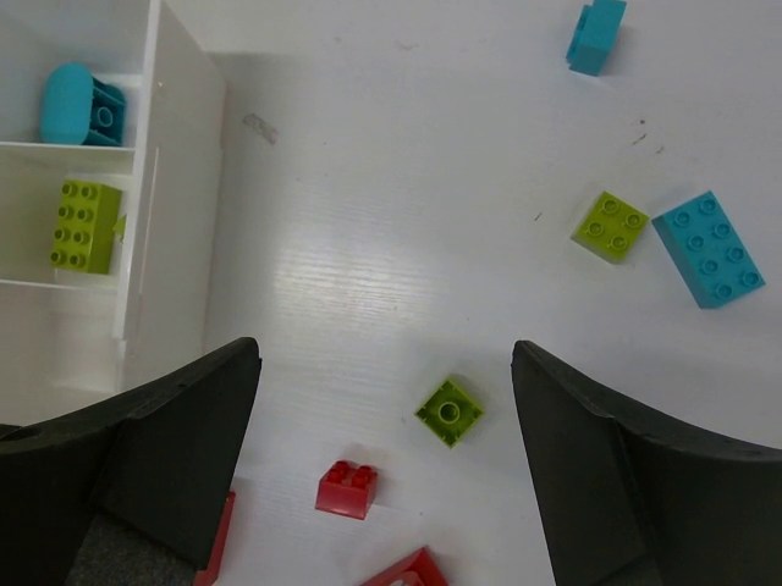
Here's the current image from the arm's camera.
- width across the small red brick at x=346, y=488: 35 millimeters
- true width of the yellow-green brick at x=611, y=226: 32 millimeters
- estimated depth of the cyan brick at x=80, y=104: 324 millimeters
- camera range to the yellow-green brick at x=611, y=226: 289 millimeters
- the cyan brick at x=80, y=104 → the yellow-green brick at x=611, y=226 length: 360 millimeters
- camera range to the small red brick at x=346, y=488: 292 millimeters
